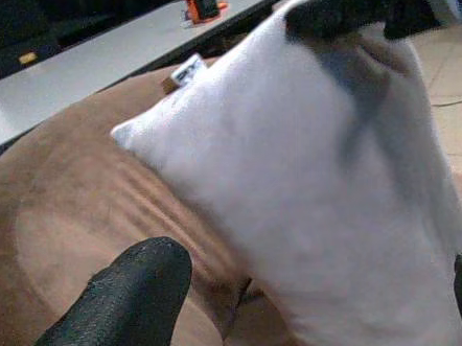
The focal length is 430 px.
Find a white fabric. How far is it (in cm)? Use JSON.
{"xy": [299, 145], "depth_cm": 35.0}
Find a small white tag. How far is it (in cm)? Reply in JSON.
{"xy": [183, 74], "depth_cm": 37.1}
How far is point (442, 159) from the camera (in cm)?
38.4
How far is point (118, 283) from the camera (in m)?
0.074
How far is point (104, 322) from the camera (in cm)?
6.5
